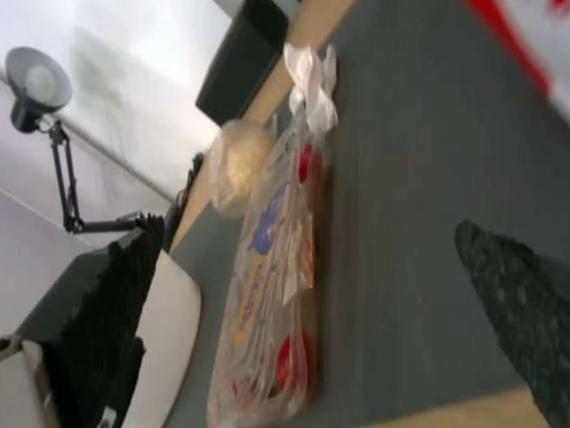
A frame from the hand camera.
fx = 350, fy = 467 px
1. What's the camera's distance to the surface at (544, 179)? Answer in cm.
~15.9 centimetres
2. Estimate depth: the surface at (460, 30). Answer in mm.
~254 millimetres
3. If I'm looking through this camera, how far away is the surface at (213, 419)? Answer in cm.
~27.9 centimetres
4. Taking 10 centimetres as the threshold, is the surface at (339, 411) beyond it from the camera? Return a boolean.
true
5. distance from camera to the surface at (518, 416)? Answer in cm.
~13.3 centimetres
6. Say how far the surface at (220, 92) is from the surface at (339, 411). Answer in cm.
~61.0 centimetres
